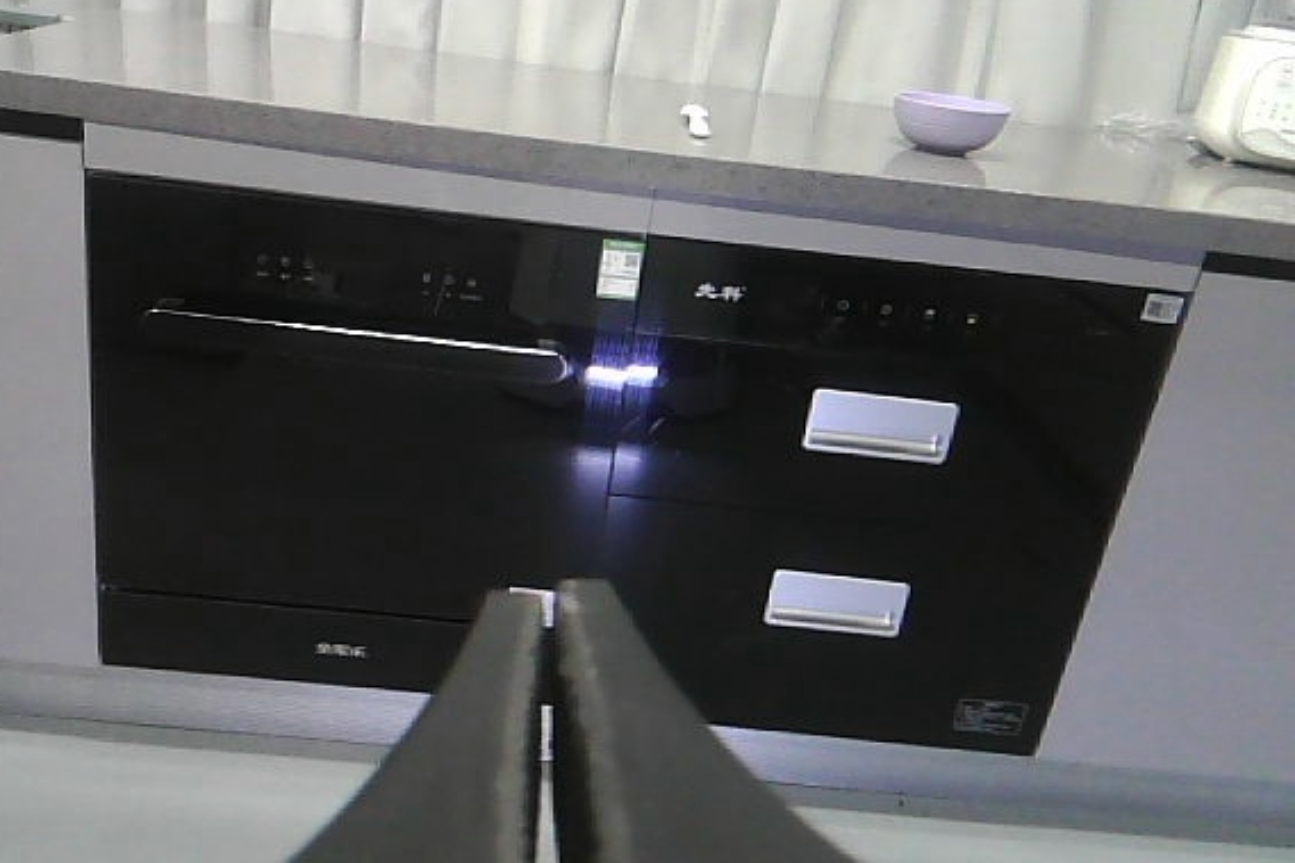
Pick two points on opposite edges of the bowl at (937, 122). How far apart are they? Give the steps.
Real size ≈ 11.1 cm
Endpoints: (895, 115), (996, 132)
Size in the image = √((996 - 895)² + (132 - 115)²) = 102 px
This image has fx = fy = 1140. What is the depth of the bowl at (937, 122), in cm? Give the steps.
Distance = focal length · real size / size in the image = 1140 · 11.1 / 102 = 124.1 cm
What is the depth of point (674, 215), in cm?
118.1
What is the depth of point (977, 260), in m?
1.200
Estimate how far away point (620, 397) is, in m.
1.264
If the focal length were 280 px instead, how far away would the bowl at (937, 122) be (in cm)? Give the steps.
Distance = focal length · real size / size in the image = 280 · 11.1 / 102 = 30.5 cm
